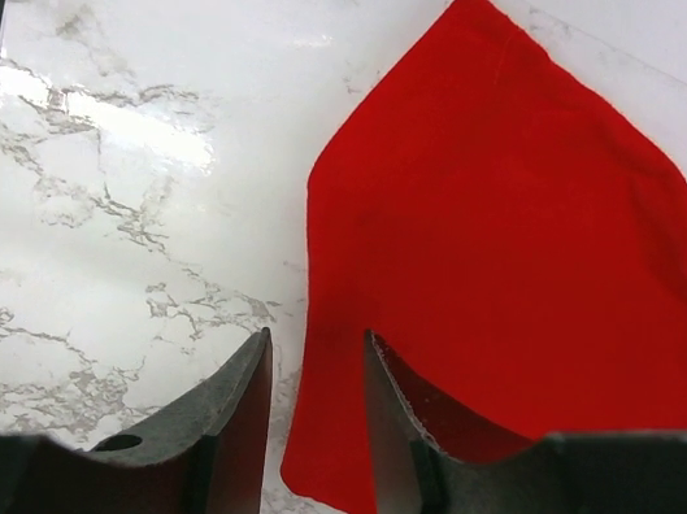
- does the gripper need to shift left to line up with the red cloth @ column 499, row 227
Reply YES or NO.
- NO
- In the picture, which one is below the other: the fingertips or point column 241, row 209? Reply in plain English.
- The fingertips appear below point column 241, row 209 in the picture.
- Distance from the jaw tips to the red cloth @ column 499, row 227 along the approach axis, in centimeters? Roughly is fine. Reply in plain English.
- The approach-axis offset between the TCP and the red cloth @ column 499, row 227 is 3 centimeters.
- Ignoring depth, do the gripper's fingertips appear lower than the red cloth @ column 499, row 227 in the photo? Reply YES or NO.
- YES.
